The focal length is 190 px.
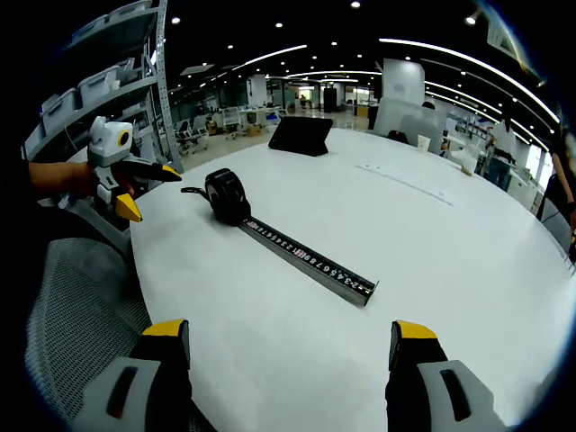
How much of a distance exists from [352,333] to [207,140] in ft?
15.845

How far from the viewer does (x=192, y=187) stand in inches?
17.99

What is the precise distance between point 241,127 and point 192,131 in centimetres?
120.3

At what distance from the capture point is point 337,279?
0.691ft

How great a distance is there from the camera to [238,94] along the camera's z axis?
4849 millimetres

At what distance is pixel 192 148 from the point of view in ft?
11.476

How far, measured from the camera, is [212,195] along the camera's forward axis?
12.28 inches

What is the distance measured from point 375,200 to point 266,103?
5792mm

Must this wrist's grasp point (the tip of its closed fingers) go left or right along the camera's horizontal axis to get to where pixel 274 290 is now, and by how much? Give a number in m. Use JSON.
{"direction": "left", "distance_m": 0.022}

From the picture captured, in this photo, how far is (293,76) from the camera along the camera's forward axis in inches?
183.25

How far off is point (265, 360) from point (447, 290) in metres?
0.252

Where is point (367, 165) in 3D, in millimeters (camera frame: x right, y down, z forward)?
(231, -189, 514)

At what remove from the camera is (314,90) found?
4664 mm

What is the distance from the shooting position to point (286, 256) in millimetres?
251

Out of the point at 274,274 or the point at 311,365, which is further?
the point at 274,274

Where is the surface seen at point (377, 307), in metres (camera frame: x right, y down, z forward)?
(0.100, 0.090, 0.189)

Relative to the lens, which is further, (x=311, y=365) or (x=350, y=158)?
(x=350, y=158)

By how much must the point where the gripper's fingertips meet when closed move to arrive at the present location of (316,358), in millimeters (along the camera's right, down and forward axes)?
(21, 63, 26)

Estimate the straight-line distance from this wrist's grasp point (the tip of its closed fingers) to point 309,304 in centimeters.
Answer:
7.9

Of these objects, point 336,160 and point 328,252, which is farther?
point 336,160

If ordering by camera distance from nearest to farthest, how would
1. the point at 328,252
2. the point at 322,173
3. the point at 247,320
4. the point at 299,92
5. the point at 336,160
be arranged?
the point at 247,320 → the point at 328,252 → the point at 322,173 → the point at 336,160 → the point at 299,92

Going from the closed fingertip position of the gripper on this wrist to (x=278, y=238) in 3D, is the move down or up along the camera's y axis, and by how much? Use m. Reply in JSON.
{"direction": "up", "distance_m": 0.047}

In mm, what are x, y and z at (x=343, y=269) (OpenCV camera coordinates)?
(64, 49, 219)

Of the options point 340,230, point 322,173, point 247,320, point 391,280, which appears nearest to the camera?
point 247,320

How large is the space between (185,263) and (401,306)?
29.6cm

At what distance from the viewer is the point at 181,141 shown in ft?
11.732

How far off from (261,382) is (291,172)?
443mm
